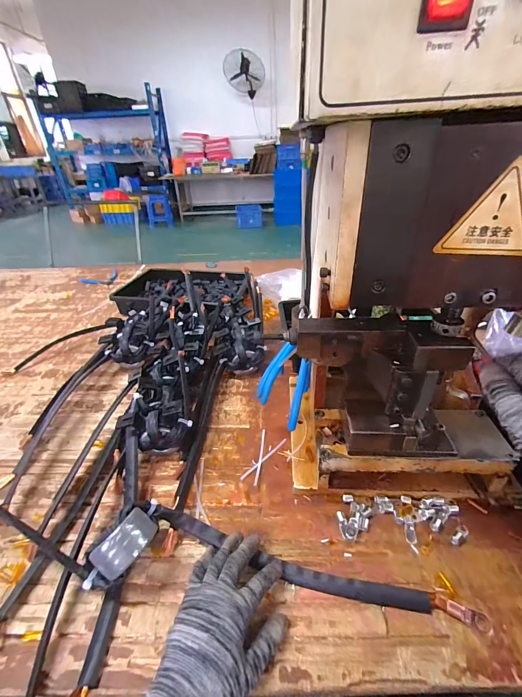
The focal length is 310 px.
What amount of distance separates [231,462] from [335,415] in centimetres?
17.9

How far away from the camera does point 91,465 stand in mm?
492

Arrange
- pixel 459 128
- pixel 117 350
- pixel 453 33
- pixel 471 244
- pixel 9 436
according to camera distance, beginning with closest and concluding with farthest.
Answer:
1. pixel 453 33
2. pixel 459 128
3. pixel 471 244
4. pixel 9 436
5. pixel 117 350

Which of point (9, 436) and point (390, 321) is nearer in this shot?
point (390, 321)

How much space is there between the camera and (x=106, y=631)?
0.32 metres

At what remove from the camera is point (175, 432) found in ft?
1.55

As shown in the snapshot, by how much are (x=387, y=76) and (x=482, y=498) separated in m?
0.47

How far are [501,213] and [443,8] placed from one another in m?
0.14

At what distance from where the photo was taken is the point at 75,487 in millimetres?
459

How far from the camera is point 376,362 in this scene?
34.9 centimetres

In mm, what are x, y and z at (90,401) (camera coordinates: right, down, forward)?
(-336, 104, 615)

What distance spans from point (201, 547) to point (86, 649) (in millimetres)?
136

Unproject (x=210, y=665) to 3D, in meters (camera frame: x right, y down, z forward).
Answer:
(-0.043, 0.271, 0.267)

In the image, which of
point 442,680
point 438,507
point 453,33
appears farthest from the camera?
point 438,507

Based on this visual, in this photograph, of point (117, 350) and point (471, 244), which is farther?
point (117, 350)

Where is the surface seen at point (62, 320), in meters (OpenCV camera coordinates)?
(-0.566, -0.080, 0.891)

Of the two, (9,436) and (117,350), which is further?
(117,350)

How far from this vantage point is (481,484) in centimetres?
42.2

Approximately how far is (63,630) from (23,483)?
0.22 meters

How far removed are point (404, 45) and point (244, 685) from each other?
47.2 cm

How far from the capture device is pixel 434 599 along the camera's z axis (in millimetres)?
326

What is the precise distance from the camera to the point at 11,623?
326 millimetres

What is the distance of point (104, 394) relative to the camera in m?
0.62
